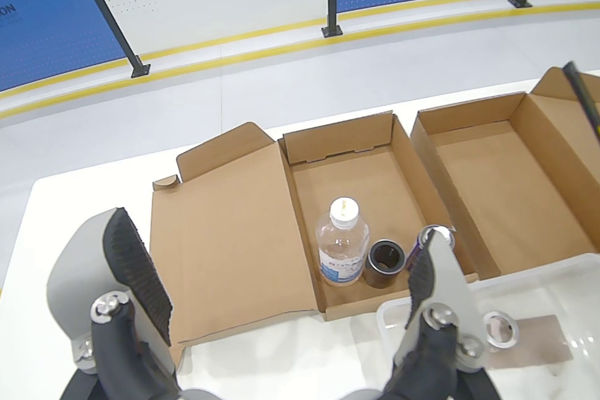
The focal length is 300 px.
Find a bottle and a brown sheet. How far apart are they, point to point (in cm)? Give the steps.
Bottle: at (340, 245), depth ~ 35.0 cm
Brown sheet: at (533, 340), depth ~ 39.3 cm
Gap across the image ~ 31.0 cm
Depth gap = 39.3 - 35.0 = 4.3 cm
Distance = sqrt(gap across the image**2 + depth gap**2) = sqrt(31.0**2 + 4.3**2) = 31.3 cm
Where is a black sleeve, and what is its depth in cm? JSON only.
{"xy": [383, 263], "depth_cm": 42.4}
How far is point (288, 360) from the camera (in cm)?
42.2
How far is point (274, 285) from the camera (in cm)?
41.5
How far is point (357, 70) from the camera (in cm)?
196.2
